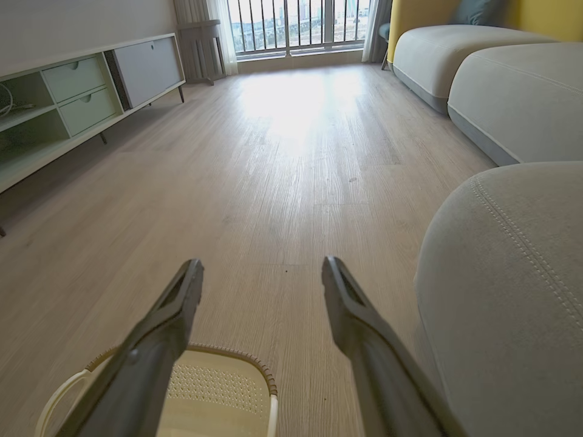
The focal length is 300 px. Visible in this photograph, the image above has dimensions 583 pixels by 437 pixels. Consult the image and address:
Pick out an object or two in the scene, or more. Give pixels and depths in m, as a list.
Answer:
- basket [218,383]: 0.417 m
- seat [539,274]: 0.294 m

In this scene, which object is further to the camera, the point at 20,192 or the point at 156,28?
the point at 156,28

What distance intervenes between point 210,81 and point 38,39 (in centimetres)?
182.5

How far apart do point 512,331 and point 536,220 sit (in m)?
0.122

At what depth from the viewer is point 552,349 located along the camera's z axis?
0.255 meters

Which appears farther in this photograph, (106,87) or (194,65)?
(194,65)

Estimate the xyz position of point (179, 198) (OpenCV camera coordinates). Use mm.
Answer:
(-443, -80, 1143)

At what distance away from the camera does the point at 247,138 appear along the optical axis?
1.638 metres

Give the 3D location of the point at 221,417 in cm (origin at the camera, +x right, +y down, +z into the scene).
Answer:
(-10.5, 29.8, 43.6)

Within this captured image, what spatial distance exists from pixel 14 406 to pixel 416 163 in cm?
138.8

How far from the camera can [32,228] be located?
1.032 metres

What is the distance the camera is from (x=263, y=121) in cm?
187.9

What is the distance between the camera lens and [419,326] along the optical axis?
63.8 cm

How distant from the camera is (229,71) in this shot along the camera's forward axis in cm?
334.8

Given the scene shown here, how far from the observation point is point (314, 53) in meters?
3.322

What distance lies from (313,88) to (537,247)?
2430mm

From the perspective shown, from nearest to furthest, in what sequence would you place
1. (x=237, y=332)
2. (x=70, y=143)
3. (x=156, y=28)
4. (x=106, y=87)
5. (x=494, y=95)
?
1. (x=237, y=332)
2. (x=494, y=95)
3. (x=70, y=143)
4. (x=106, y=87)
5. (x=156, y=28)

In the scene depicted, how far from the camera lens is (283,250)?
0.853 m
